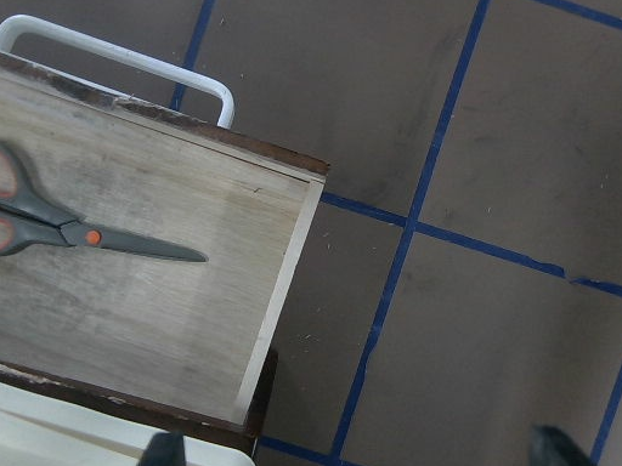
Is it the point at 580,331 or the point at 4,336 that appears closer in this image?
the point at 4,336

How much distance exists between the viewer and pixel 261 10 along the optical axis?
52.6cm

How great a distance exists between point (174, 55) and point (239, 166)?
0.643 feet

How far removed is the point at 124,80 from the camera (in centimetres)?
52.8

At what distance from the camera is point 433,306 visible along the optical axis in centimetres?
53.5

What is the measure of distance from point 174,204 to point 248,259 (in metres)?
0.067

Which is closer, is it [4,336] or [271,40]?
[4,336]

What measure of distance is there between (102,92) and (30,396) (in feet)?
0.624

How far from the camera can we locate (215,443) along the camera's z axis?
12.66 inches

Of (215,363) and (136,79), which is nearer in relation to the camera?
(215,363)

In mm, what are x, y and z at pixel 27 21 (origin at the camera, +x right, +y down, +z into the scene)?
(-192, -144, 382)

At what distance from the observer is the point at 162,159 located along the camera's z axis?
1.349 ft

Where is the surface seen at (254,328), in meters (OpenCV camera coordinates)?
(-0.041, 0.069, 0.408)

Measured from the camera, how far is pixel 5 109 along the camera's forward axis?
0.412 m

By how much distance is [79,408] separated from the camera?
12.40 inches

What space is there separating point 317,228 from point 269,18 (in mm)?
201

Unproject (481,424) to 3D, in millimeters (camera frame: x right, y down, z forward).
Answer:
(163, 183, 538)

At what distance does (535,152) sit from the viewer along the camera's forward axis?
0.532m

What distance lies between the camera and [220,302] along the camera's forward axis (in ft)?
1.339

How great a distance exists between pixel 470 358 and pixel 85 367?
34.2 cm

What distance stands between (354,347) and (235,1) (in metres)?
0.343
